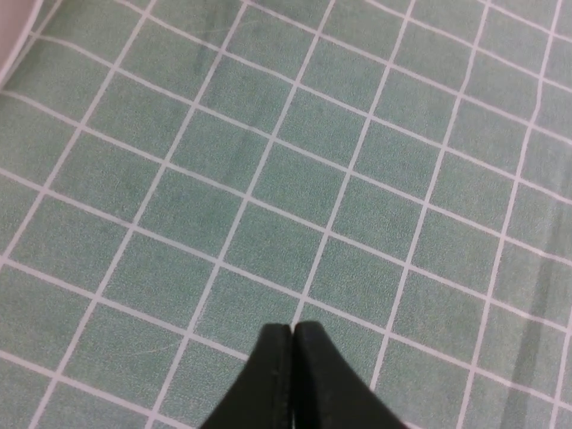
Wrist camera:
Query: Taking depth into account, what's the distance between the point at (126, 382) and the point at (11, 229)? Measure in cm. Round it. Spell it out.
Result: ten centimetres
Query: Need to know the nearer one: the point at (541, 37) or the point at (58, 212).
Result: the point at (58, 212)
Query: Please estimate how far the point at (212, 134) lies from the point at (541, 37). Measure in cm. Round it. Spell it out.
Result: twenty-four centimetres
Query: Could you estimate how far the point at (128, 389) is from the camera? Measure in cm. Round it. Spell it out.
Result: twenty-five centimetres
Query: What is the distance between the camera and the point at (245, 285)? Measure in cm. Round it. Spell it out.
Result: twenty-eight centimetres
